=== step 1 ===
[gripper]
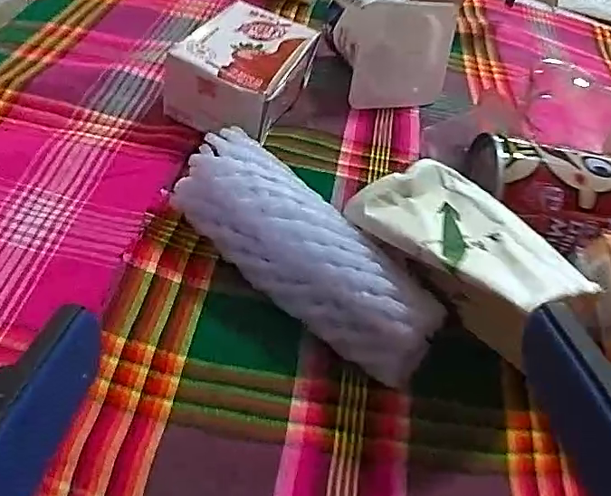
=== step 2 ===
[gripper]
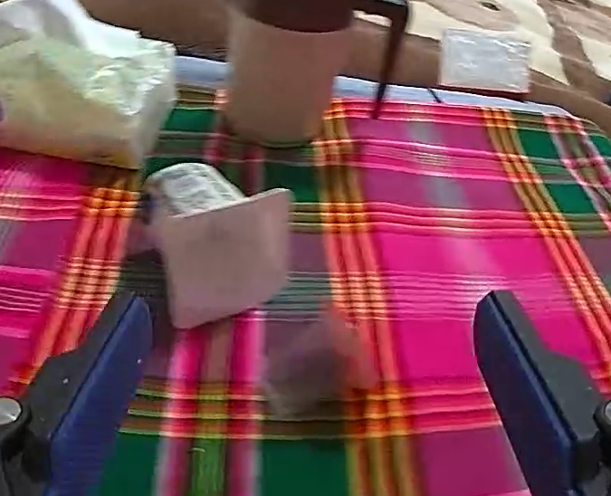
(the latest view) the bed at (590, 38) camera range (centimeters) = 94.6
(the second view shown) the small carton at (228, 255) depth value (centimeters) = 24.5
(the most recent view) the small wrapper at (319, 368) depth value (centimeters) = 24.5
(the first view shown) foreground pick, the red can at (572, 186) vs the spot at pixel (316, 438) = spot at pixel (316, 438)
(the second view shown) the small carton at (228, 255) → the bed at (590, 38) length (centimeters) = 100.9
